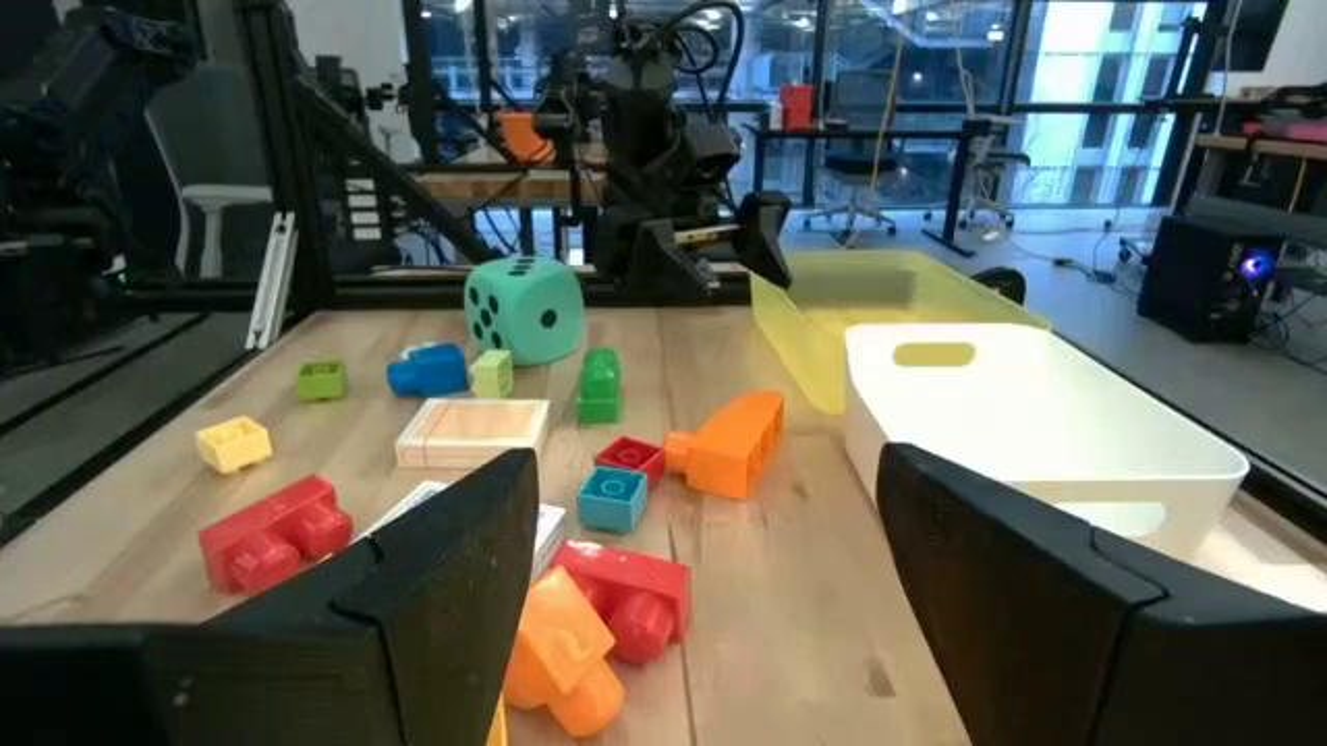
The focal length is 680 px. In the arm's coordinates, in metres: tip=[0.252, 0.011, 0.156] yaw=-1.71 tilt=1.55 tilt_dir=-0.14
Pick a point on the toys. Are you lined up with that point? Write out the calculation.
Toys: at (620, 498)
Where the gripper would land if it went straight down: below the image
Error right in the image: about -0.038 m
Error up in the image: about 0.231 m
Image right, in the arm's axes = (cos(yaw), sin(yaw)) = (cos(-1.71), sin(-1.71)) = (-0.139, -0.990)
Image up, in the arm's axes = (-sin(yaw), cos(yaw)) = (0.990, -0.139)
Move = error right * image right + error up * image up = -0.038 * (-0.139, -0.990) + 0.231 * (0.990, -0.139) = (0.234, 0.006) m
Target = tip + move = (0.252, 0.011) + (0.234, 0.006) = (0.486, 0.017) m
Distance to move = sqrt(0.234^2 + 0.006^2) = 0.234 m
Lined up (within 0.02 m)? 0.234 >= 0.02, so no
